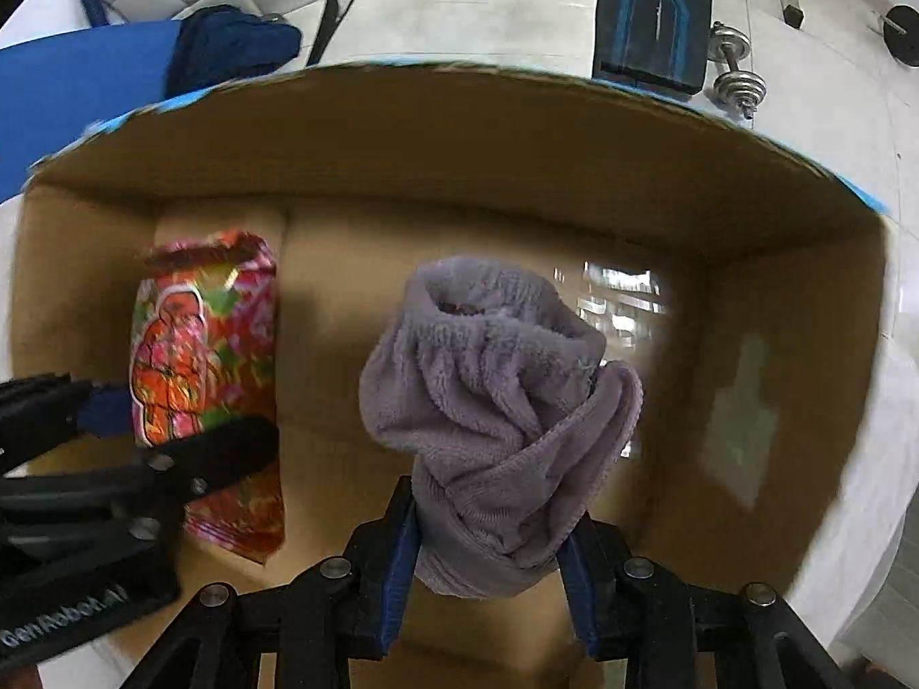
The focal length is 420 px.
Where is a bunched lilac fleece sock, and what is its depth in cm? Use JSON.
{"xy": [495, 410], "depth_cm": 8.6}
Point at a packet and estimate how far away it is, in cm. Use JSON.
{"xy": [205, 383], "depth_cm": 12.4}
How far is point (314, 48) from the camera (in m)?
0.470
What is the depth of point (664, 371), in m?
0.160
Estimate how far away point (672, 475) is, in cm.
15.2
